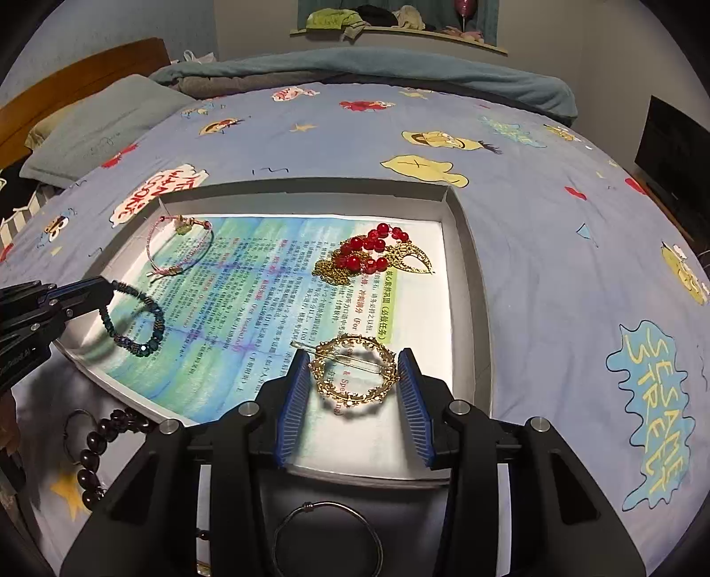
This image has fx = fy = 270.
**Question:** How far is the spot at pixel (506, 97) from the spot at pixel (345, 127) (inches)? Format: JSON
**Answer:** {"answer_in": 29.3}

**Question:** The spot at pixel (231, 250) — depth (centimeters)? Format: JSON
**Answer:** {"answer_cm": 20.4}

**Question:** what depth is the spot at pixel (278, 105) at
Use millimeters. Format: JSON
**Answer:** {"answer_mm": 568}

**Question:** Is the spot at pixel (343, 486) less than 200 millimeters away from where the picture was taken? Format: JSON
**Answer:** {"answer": true}

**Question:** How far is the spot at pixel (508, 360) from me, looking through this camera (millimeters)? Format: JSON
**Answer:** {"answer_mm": 130}

